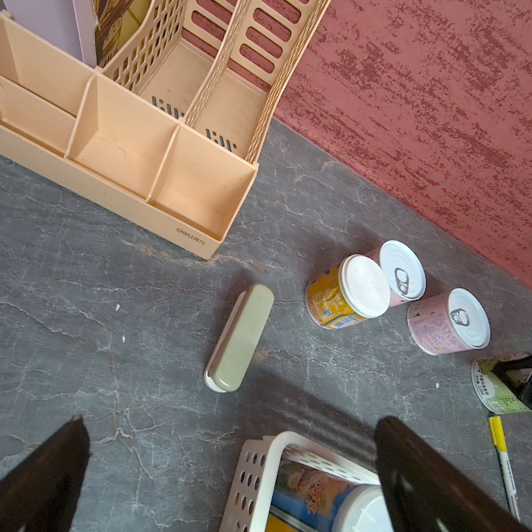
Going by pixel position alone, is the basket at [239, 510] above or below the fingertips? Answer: below
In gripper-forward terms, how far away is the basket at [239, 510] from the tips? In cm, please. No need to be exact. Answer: ~6cm
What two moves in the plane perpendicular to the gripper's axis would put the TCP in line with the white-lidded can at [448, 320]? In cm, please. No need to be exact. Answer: 28cm right / 14cm down
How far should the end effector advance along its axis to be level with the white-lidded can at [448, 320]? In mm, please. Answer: ~246mm
